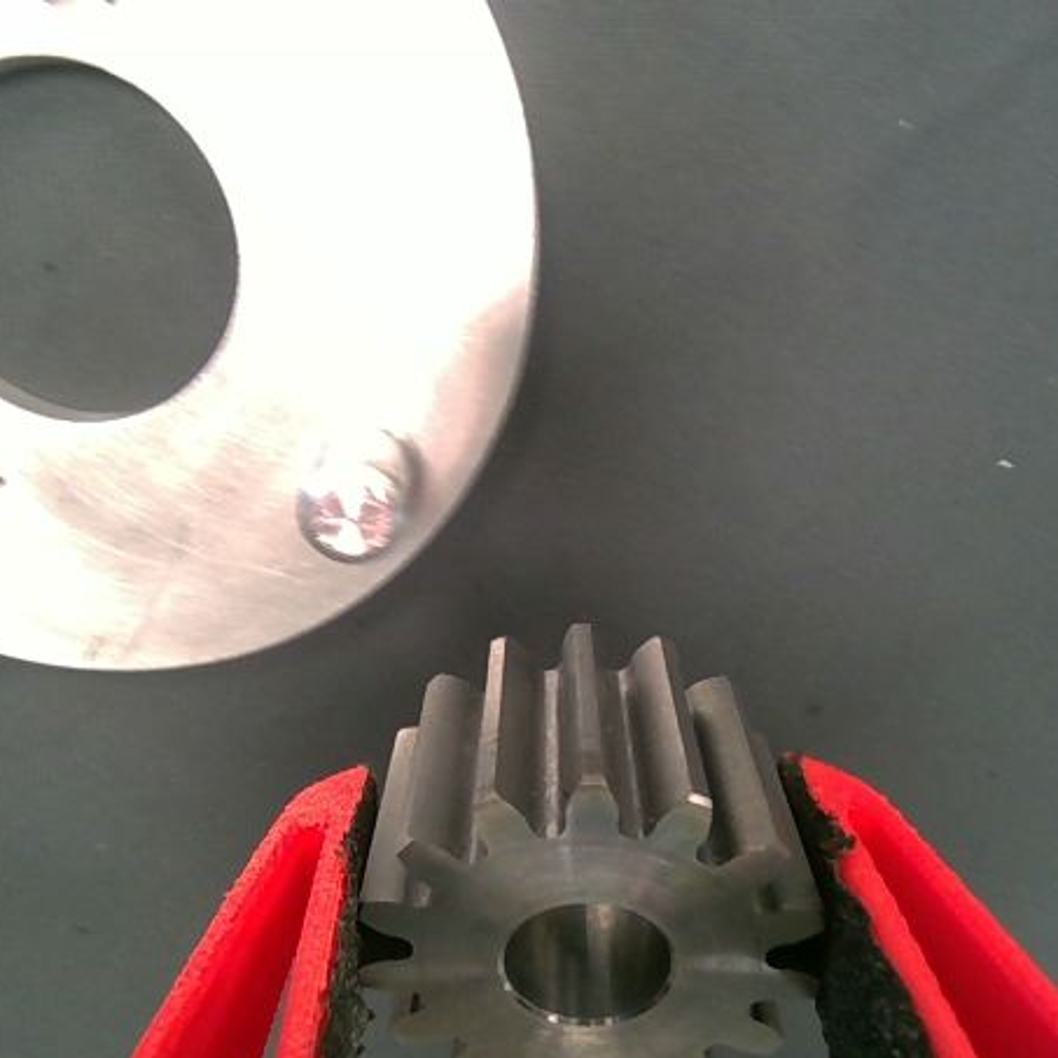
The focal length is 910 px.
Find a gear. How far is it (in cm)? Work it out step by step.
Pixel: (589, 869)
Edge pixels: (371, 860), (809, 873)
Apparent size = √((809 − 371)² + (873 − 860)²) = 438 px
True size ≈ 3.9 cm
Distance = focal length × true size ÷ apparent size = 910 × 3.9 ÷ 438 = 8.1 cm
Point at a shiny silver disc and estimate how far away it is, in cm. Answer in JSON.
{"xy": [45, 536], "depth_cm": 14.4}
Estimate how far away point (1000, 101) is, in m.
0.132
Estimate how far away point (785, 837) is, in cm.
7.8
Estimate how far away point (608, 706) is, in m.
0.088
